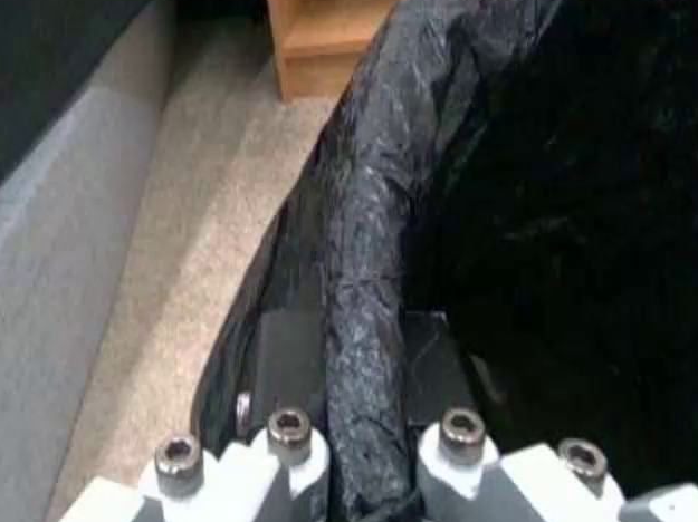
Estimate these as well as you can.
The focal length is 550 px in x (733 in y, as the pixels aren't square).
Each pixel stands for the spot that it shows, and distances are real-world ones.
From the point at (57, 455), how far is the point at (133, 272)?
They're about 21.2 centimetres apart.

How far back from the lens is the point at (133, 272)?
62.1 centimetres.

What is the distance between the point at (88, 192) and the point at (686, 378), measured point to point?
About 51.6 centimetres, straight-line.

Give me the depth of the point at (686, 378).
It's 20.5 centimetres away.

How far away does the point at (36, 36) sit from the point where this was shot?
Approximately 44.9 centimetres.

Distance of the point at (332, 7) from the lens?
Its depth is about 87.2 centimetres.

nearer the camera? the point at (57, 455) or the point at (150, 27)
Pretty sure it's the point at (57, 455).

